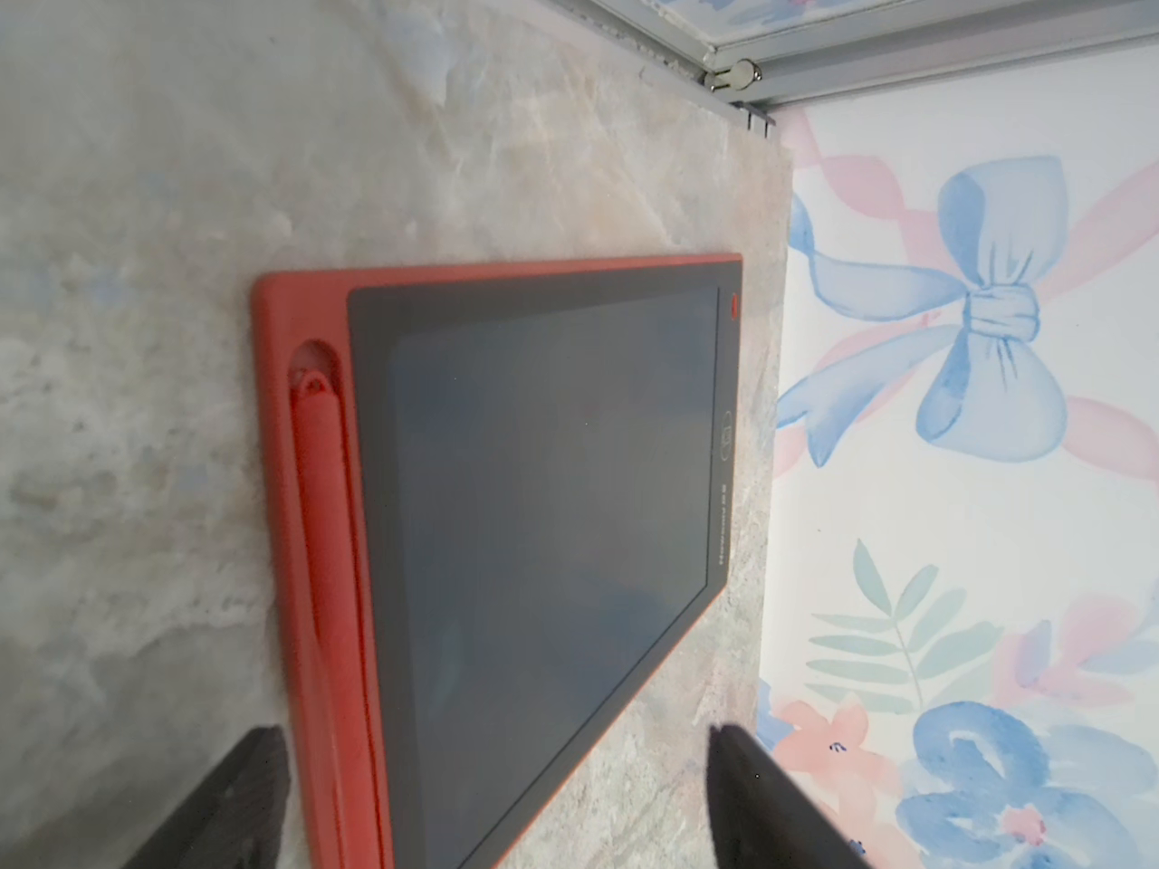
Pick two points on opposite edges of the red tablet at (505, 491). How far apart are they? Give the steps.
Physical size ≈ 14.3 cm
Edges: (496, 265), (519, 834)
Size in the image = √((519 - 496)² + (834 - 265)²) = 569 px
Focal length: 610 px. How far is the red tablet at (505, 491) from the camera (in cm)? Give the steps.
Depth = focal length · physical size / size in the image = 610 · 14.3 / 569 = 15.3 cm
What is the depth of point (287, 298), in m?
0.097
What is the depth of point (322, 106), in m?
0.103
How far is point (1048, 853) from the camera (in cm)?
33.6
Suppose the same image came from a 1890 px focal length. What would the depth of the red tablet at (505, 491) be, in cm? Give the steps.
Depth = focal length · physical size / size in the image = 1890 · 14.3 / 569 = 47.5 cm
